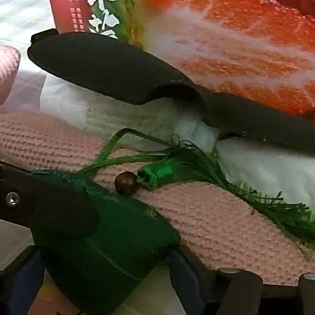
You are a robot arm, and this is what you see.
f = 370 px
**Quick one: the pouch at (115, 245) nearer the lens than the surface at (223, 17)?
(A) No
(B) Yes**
B

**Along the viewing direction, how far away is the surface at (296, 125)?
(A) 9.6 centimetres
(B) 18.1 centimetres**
B

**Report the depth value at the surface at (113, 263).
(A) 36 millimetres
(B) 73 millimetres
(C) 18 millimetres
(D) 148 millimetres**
D

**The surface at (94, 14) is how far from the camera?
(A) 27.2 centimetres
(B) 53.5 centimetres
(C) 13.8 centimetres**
A

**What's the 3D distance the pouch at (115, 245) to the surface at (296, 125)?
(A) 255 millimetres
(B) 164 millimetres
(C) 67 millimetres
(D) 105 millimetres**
D

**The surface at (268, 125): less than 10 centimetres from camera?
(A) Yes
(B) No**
B

